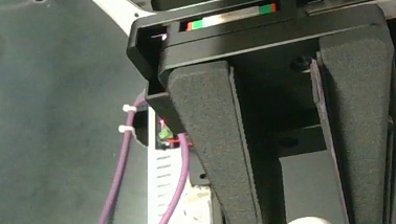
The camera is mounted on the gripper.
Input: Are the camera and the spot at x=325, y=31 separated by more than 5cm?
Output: yes
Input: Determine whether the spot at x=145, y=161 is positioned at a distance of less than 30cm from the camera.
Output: no
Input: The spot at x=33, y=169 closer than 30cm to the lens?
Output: no
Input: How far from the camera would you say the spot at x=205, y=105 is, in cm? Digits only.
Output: 13.5
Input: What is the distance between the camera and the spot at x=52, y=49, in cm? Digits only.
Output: 67.3
